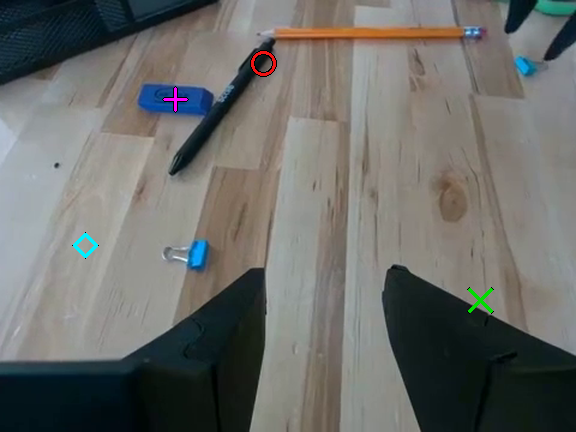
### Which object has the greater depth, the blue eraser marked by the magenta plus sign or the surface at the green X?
blue eraser marked by the magenta plus sign

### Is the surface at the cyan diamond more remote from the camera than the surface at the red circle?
No

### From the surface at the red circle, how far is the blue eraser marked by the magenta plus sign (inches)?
2.9

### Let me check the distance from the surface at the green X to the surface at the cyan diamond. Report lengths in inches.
8.6

